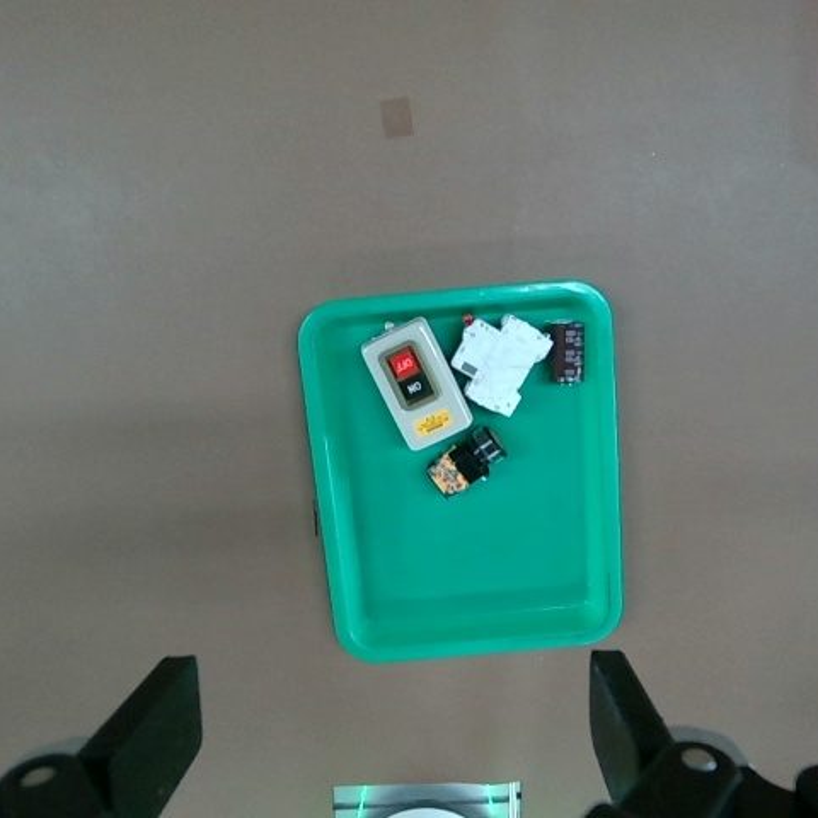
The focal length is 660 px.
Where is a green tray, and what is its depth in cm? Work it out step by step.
Location: (500, 566)
Opposite edges: (451, 289), (484, 651)
Size in the image = sqrt((484 - 451)^2 + (651 - 289)^2) = 364 px
Actual size: about 33.1 cm
Depth = focal length * actual size / size in the image = 660 * 33.1 / 364 = 60.0 cm
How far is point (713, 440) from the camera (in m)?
0.602
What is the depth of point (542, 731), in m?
0.662
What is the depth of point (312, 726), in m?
0.658
